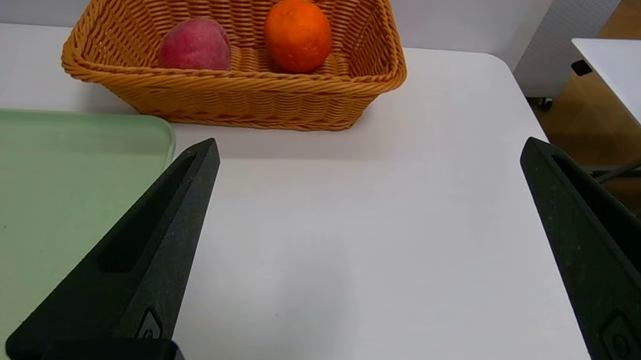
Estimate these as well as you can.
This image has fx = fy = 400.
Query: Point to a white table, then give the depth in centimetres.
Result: (368, 221), 35.5 centimetres
